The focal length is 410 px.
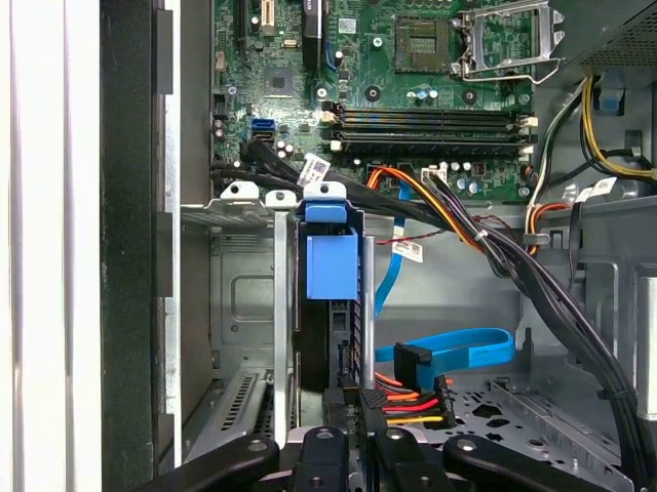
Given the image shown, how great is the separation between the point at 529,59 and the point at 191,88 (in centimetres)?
24.5

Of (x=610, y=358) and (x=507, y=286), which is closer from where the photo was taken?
(x=610, y=358)

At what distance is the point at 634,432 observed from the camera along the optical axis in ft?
0.630

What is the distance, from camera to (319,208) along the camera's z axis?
0.532 ft

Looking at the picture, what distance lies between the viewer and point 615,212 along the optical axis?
0.755 ft

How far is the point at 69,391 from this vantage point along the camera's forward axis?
1.048 ft

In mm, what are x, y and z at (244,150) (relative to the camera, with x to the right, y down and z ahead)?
(-56, -70, 279)

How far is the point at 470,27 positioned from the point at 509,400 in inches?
11.16

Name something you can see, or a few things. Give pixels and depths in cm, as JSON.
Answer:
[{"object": "bare sheet-metal cage", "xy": [241, 308], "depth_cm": 31.7}]

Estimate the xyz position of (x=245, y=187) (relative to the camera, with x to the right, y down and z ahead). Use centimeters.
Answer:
(-3.3, -2.6, 16.4)

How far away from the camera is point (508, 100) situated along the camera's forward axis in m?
0.314

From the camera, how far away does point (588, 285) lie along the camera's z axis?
25.3 centimetres

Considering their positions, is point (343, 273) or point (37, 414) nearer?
point (343, 273)

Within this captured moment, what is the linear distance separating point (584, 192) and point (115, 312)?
0.270 metres

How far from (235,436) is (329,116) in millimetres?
215

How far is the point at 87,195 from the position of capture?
1.038 ft

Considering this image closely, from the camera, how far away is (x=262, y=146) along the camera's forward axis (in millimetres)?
253

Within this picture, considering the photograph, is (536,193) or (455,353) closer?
(455,353)
